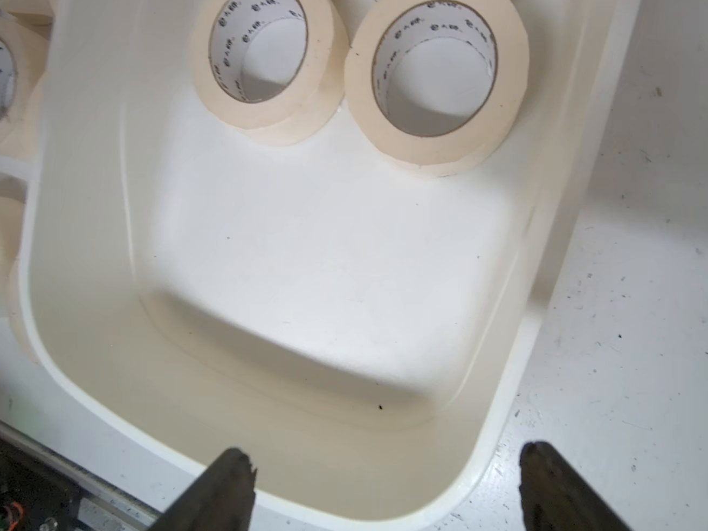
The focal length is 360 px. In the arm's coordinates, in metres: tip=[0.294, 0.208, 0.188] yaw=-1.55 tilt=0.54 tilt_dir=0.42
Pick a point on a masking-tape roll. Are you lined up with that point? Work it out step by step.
Masking-tape roll: pixel (448, 2)
Spot straight below the gripper: (438, 348)
Offset right in the image ≈ 0.008 m
Offset up in the image ≈ 0.210 m
Image right, in the arm's axes = (cos(yaw), sin(yaw)) = (cos(-1.55), sin(-1.55)) = (0.021, -1.000)
Image up, in the arm's axes = (-sin(yaw), cos(yaw)) = (1.000, 0.021)
Move = offset right · image right + offset up · image up = 0.008 · (0.021, -1.000) + 0.210 · (1.000, 0.021) = (0.210, -0.004) m
New position = tip + move = (0.294, 0.208) + (0.210, -0.004) = (0.504, 0.204) m
Length of the move = √(0.210² + (-0.004)²) = 0.210 m
Lined up (within 0.02 m)? 0.210 ≥ 0.02, so no
